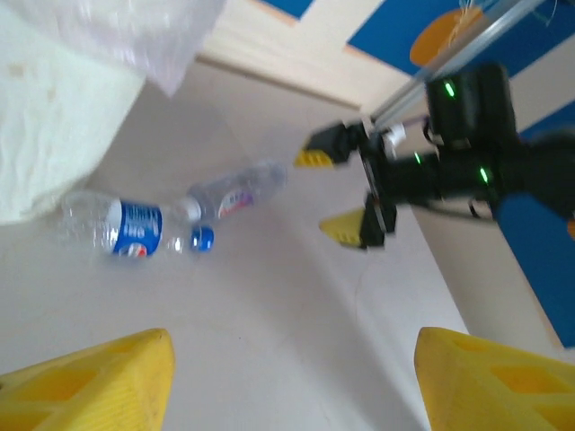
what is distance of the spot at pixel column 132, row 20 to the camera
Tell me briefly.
The range from the camera to the spot at pixel column 132, row 20 is 17.7 centimetres.
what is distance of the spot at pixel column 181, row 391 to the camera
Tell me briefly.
The range from the camera to the spot at pixel column 181, row 391 is 35.4 centimetres.
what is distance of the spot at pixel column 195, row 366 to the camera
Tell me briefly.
The range from the camera to the spot at pixel column 195, row 366 is 37.3 centimetres.
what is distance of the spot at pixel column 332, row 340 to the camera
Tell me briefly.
The range from the camera to the spot at pixel column 332, row 340 is 50.1 centimetres.
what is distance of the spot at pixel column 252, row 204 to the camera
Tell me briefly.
The range from the camera to the spot at pixel column 252, row 204 is 53.2 centimetres.
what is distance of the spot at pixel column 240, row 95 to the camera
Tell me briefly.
The range from the camera to the spot at pixel column 240, row 95 is 63.8 centimetres.
